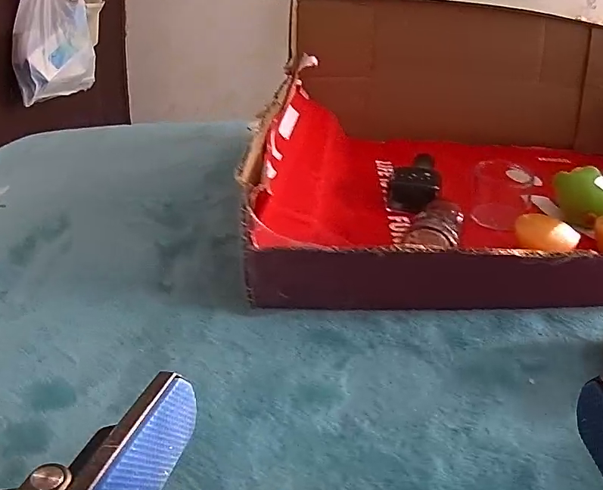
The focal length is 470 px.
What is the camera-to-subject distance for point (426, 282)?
197 mm

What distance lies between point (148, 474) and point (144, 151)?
0.382 m

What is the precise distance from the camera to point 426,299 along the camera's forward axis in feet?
0.679

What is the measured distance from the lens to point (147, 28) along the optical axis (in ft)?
4.101

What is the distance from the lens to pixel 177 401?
0.352 feet

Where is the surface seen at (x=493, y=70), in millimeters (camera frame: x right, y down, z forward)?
(173, -164, 385)

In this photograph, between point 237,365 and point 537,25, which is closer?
point 237,365

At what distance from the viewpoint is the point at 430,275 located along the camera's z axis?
19.4 centimetres

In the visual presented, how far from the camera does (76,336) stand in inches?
7.91

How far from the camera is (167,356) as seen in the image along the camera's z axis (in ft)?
0.629

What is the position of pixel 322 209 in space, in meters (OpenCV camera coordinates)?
(0.012, -0.021, 0.274)

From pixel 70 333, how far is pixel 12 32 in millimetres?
822

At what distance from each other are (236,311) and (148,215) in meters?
0.127

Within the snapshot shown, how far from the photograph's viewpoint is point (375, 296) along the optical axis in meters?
0.207

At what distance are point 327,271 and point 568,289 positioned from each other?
0.382 feet

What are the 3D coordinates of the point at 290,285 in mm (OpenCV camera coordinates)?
(-5, 18, 205)

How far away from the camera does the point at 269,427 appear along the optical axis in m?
0.159

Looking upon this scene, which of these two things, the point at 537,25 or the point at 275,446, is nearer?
the point at 275,446

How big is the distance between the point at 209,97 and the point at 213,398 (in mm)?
1308

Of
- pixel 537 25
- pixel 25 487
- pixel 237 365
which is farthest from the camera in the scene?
pixel 537 25

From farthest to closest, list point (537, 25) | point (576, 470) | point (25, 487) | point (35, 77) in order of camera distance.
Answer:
point (35, 77)
point (537, 25)
point (576, 470)
point (25, 487)

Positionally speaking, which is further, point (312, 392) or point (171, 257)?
point (171, 257)

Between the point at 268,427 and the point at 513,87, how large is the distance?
38.0 centimetres
